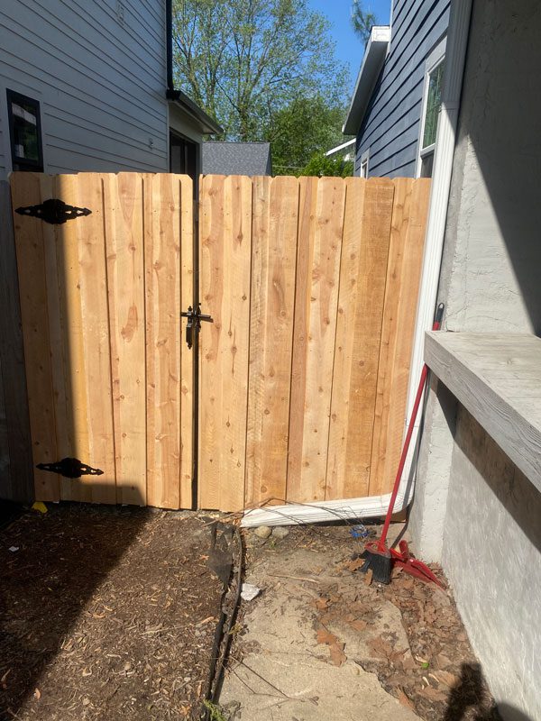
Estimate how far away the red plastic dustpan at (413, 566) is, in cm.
286.3
